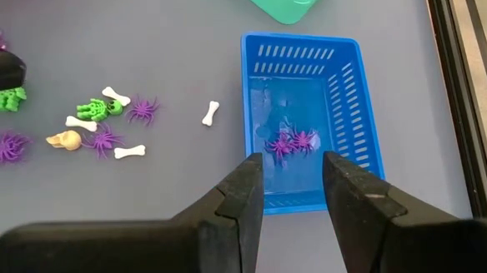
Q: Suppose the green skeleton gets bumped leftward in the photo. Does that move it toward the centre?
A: No
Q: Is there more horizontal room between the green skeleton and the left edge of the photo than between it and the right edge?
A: No
